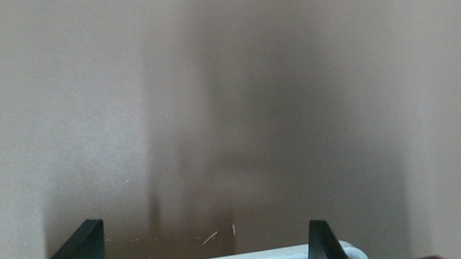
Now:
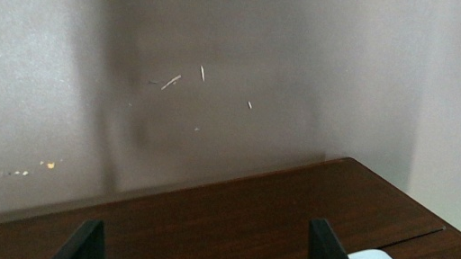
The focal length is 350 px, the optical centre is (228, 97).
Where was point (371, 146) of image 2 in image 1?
out of view
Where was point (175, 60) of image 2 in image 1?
[212, 223]
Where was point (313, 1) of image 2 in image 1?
[316, 171]
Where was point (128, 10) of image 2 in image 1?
[179, 190]
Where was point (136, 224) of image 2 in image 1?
out of view
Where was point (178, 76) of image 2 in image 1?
[215, 235]
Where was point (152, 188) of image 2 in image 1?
out of view
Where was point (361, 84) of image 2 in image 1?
[368, 233]
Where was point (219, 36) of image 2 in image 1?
[244, 203]
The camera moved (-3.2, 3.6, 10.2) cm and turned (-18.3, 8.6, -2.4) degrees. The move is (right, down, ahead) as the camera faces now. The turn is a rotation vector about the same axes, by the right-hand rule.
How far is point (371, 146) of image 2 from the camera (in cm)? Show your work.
Same point in image 1: out of view, so can't triangulate
Estimated depth ~ 33.2 cm
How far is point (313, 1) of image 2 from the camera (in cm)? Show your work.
Same point in image 1: (316, 171)
Lens distortion: small
With the camera's turn undone = (316, 171) rotated by (18.3, -8.6, 2.4) degrees = (260, 60)
Shift in y = 60 - 1 = 59 px
Pixels from centre = 60 - 97 = -37 px
Depth = (focal length * move down - pixels from centre * move ahead) / shift = (350 * 3.6 - (-37) * 10.2) / 59 = (1260 - (-377.4)) / 59 = 1637.4 / 59 = 27.8 cm
